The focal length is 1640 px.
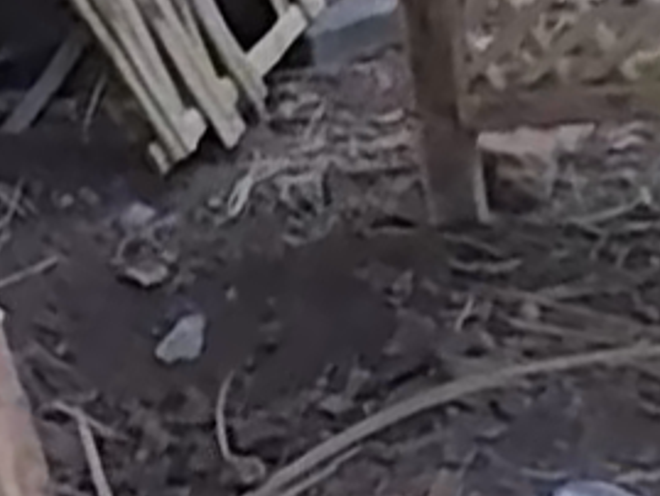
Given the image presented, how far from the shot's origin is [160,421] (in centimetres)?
107.6

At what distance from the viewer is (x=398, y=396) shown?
105.2cm

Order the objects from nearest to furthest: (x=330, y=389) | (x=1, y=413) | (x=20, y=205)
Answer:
1. (x=1, y=413)
2. (x=330, y=389)
3. (x=20, y=205)

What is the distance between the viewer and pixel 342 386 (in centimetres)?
109.2

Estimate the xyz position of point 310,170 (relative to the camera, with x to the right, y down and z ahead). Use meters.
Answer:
(-0.018, -0.070, 1.514)

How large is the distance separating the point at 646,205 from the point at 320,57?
552mm

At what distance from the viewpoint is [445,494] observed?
0.978 meters

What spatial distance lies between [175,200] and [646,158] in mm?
428

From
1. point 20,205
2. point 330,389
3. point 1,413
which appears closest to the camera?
point 1,413

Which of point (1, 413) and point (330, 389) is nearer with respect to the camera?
point (1, 413)

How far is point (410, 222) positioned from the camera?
1.417 meters

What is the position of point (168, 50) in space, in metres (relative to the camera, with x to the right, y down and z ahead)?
(-0.152, -0.185, 1.556)

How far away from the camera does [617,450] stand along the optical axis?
0.993 meters

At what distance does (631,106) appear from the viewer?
4.378ft

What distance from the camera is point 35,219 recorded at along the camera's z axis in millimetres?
1460

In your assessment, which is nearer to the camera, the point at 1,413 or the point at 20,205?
the point at 1,413

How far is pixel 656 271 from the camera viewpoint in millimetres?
1259

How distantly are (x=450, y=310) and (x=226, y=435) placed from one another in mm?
217

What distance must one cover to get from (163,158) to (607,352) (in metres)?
0.580

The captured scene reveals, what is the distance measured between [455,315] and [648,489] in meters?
0.270

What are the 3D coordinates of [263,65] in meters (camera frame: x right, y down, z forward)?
(-0.074, -0.203, 1.844)

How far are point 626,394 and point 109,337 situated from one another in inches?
16.26
